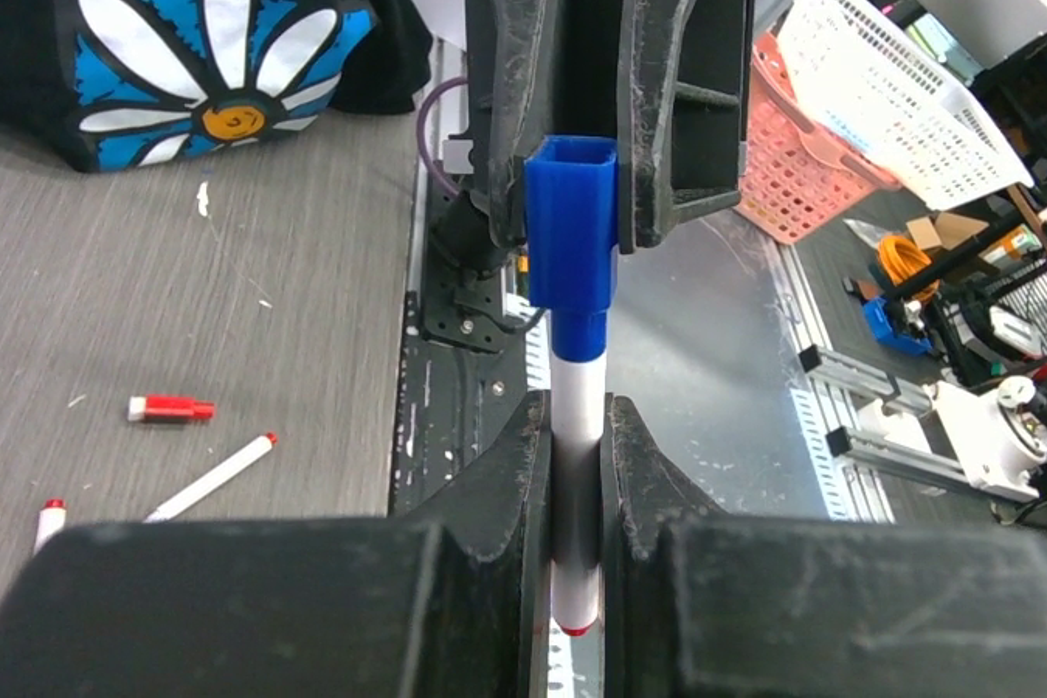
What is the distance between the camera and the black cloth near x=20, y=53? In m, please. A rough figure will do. 0.37 m
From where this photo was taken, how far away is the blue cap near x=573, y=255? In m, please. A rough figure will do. 0.10 m
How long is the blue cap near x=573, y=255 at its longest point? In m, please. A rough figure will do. 0.03 m
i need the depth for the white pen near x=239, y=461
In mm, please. 380 mm
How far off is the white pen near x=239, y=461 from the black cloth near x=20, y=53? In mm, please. 259 mm
